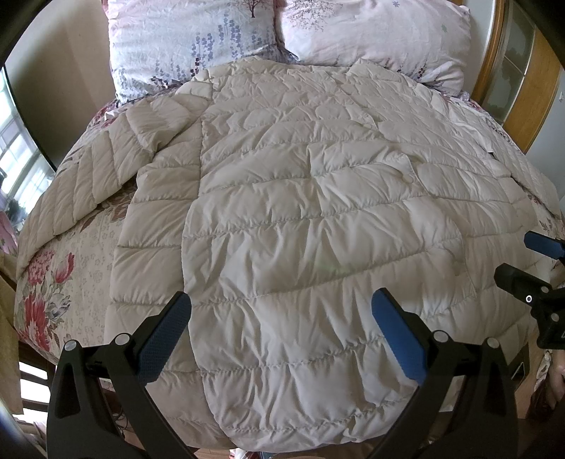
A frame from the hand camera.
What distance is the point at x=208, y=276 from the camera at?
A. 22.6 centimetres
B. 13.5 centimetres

B

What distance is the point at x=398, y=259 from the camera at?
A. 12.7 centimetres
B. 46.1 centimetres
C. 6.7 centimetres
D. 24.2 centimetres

A

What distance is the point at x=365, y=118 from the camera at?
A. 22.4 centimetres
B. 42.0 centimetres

A

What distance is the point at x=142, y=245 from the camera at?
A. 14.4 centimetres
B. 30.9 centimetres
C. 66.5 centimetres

A

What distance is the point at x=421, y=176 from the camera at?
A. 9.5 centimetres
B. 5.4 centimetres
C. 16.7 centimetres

C

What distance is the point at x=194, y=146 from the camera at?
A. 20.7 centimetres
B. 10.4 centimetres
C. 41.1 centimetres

A

